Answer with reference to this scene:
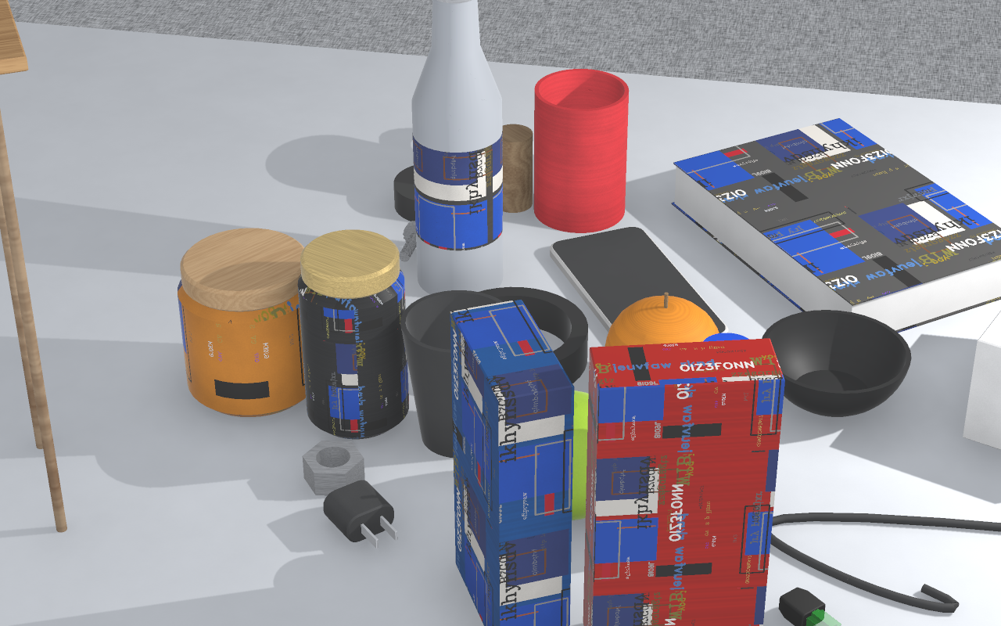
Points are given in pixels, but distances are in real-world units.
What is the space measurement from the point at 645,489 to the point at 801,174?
50.5cm

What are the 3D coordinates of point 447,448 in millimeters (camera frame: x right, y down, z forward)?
(-32, 83, 1199)

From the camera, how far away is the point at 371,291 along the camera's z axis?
116.1 cm

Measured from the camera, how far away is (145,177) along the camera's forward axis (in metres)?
1.502

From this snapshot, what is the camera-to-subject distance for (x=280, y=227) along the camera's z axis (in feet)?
4.717

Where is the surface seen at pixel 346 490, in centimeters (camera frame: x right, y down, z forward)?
(-8.9, 10.3, 114.4)

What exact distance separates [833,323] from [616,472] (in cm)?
34.6

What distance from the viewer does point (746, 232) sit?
138.0cm

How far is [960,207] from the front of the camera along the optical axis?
4.548 feet

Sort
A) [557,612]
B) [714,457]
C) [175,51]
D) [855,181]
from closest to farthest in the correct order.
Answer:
[714,457], [557,612], [855,181], [175,51]

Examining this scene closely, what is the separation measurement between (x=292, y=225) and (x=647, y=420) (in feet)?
1.780

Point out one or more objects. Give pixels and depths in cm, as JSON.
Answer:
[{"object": "box", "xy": [511, 466], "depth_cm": 98.2}, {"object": "cylinder", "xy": [517, 168], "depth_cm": 143.4}]

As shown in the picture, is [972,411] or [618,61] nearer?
[972,411]

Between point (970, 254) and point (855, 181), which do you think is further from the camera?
point (855, 181)

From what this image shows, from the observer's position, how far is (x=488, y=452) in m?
0.996

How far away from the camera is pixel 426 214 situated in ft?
4.351

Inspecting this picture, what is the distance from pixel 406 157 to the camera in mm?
1526

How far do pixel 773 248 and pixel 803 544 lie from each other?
28.4 centimetres
